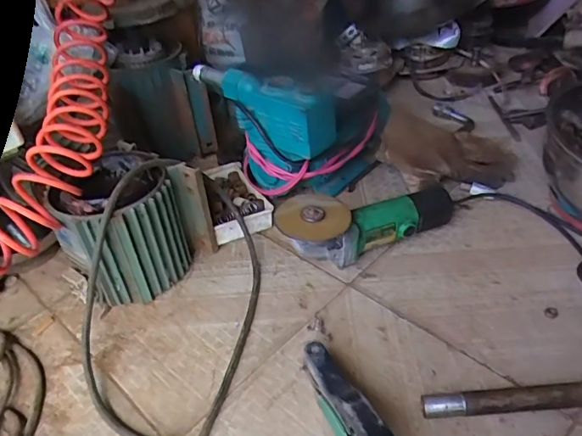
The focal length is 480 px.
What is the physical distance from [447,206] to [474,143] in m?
0.201

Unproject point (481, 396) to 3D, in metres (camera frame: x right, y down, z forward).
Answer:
(0.201, 0.188, 0.508)

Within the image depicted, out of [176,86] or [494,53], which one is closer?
[176,86]

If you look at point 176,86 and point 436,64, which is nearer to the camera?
point 176,86

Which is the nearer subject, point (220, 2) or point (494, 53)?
point (220, 2)

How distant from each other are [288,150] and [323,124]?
0.066 m

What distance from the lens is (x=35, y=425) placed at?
541mm

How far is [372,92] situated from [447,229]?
0.920ft

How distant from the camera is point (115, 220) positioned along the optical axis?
579mm

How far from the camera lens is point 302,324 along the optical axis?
2.065 ft

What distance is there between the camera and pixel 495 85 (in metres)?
1.187

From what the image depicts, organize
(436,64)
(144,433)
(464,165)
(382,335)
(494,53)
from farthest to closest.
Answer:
(494,53), (436,64), (464,165), (382,335), (144,433)

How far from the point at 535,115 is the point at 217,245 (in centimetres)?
73.0

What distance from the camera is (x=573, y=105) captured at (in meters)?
0.818

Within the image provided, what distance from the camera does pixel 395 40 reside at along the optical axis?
126.6cm

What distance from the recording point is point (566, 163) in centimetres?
69.0

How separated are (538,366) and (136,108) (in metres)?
0.737

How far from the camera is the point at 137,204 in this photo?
59.0 cm

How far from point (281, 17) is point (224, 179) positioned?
0.453 m

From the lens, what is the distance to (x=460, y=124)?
41.39 inches

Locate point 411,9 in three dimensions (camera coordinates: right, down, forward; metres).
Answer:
(0.287, -0.498, 1.152)

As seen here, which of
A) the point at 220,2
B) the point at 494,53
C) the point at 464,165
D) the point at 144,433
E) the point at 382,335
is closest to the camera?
the point at 144,433

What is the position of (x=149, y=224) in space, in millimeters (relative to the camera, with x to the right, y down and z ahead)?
(-180, 8, 613)
